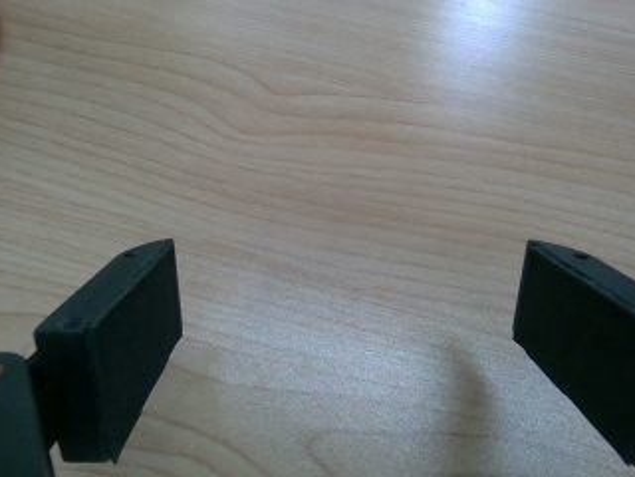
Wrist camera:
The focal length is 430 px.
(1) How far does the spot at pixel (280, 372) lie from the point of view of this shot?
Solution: The image puts the spot at pixel (280, 372) at a depth of 114 mm.
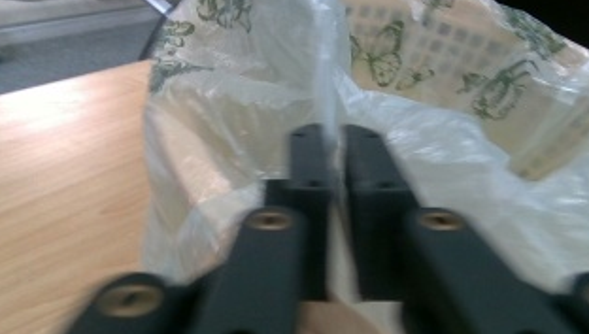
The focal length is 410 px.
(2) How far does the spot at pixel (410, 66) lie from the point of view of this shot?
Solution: The image puts the spot at pixel (410, 66) at a depth of 278 mm.
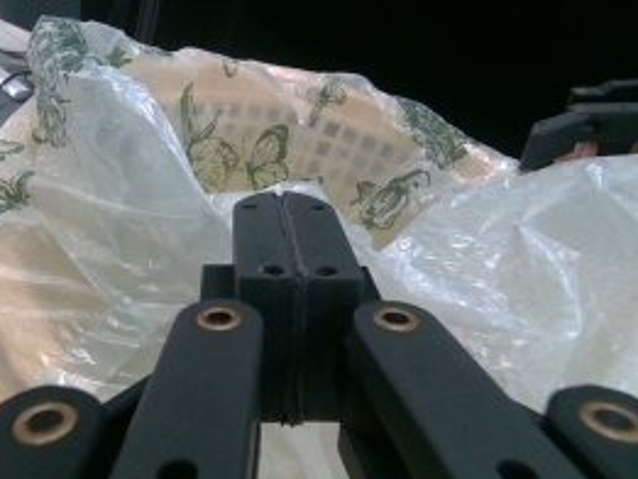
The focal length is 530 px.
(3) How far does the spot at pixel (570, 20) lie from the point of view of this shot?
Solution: The image puts the spot at pixel (570, 20) at a depth of 1102 mm.
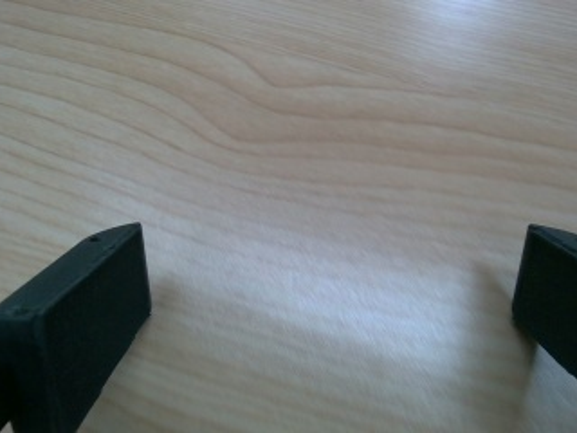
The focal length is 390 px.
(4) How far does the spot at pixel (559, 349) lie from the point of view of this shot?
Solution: The image puts the spot at pixel (559, 349) at a depth of 74 mm.
